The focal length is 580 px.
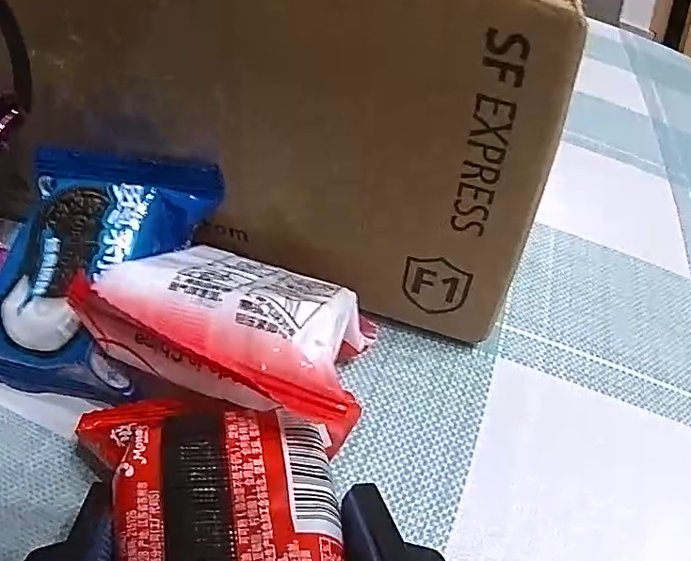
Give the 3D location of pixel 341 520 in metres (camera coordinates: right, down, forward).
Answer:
(0.000, 0.048, 0.110)

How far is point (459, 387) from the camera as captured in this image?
7.15 inches

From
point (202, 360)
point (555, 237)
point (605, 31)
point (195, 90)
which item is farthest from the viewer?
point (605, 31)

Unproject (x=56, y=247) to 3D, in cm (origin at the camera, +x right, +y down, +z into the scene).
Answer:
(-8.4, -1.2, 15.5)

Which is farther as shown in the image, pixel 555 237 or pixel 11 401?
pixel 555 237

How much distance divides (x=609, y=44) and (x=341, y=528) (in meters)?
0.504

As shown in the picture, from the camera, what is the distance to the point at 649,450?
6.67 inches

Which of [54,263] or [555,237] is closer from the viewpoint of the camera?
[54,263]

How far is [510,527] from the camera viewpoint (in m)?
0.148

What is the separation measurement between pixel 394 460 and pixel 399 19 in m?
0.117

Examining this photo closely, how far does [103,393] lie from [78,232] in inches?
1.92

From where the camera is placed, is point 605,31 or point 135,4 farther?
point 605,31

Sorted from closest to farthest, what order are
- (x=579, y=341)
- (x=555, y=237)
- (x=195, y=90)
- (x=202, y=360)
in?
(x=202, y=360) → (x=195, y=90) → (x=579, y=341) → (x=555, y=237)

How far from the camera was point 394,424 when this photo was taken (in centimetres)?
16.9

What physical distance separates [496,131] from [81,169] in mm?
127

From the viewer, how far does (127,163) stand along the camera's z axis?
0.172 m

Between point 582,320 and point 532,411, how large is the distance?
0.168ft

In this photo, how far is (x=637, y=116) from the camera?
352 mm

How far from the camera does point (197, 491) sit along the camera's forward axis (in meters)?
0.107

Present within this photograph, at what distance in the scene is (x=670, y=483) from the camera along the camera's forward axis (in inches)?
6.34

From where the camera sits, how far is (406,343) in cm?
19.2

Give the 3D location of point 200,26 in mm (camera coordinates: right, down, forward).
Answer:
(-35, -67, 137)

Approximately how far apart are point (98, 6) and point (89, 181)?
5.7 cm
